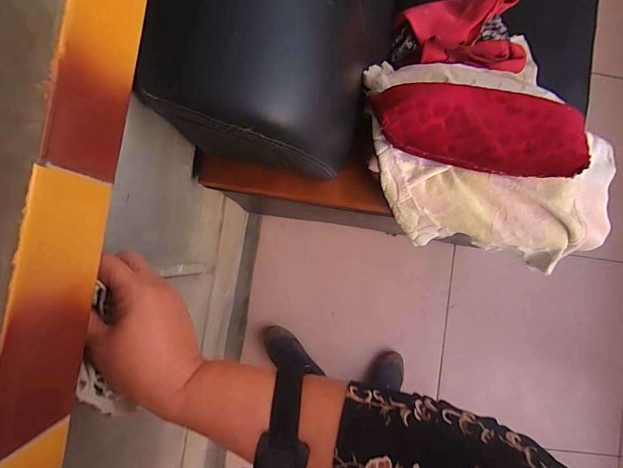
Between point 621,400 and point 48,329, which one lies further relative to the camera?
point 621,400

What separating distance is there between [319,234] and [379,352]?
417 millimetres

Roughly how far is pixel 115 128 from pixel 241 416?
0.212 meters

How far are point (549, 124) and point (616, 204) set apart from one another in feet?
4.238

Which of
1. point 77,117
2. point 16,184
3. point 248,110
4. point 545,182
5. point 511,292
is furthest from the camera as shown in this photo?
point 511,292

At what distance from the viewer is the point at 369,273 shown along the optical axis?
1.253m

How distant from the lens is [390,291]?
125.8cm

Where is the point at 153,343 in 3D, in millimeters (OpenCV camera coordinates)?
(-110, 77, 281)

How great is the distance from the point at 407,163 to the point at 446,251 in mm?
775

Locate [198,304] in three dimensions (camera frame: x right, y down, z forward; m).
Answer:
(-0.228, 0.142, 0.807)

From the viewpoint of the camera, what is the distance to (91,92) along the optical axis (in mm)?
234

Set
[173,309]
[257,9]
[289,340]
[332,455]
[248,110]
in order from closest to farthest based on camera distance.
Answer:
[332,455] < [173,309] < [257,9] < [248,110] < [289,340]

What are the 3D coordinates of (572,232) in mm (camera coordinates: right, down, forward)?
(429, -2, 621)

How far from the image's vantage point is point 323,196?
25.73 inches

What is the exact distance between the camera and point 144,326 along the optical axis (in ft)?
0.926

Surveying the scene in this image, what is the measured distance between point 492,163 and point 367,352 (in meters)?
0.823

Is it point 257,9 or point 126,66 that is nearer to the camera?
point 126,66

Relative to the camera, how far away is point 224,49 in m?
0.395

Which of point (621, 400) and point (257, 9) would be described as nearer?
point (257, 9)

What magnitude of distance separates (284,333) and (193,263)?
0.516 meters

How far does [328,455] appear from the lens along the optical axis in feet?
0.850

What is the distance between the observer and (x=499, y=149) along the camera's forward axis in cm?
55.1

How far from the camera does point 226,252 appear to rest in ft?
3.239
